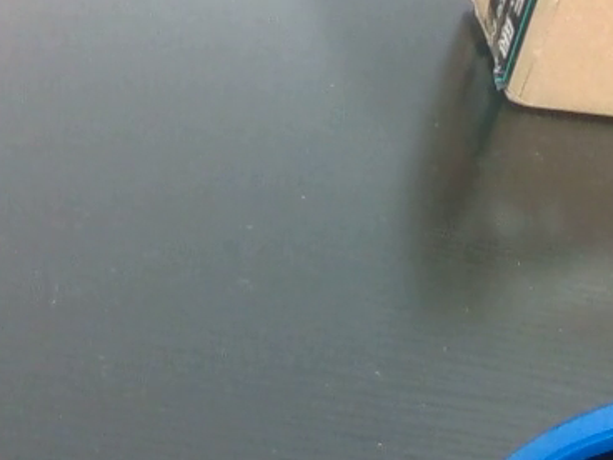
From this vantage point, how far off is the spot at pixel (62, 30)?
A. 424 millimetres B. 780 millimetres
A
From this vantage point, how far off is the spot at pixel (149, 82)?
A. 592 millimetres B. 405 millimetres
B
From this vantage point, how far off is the spot at pixel (378, 112)?
A. 676 millimetres B. 417 millimetres
B
From this vantage point, how far off is the spot at pixel (207, 25)?
A. 1385 millimetres B. 452 millimetres C. 791 millimetres
B
From this vantage point, how far off is the spot at pixel (502, 232)?
A. 363 millimetres B. 577 millimetres C. 916 millimetres
A
From this vantage point, how far off is the spot at pixel (97, 287)?
A. 549 millimetres B. 305 millimetres
B
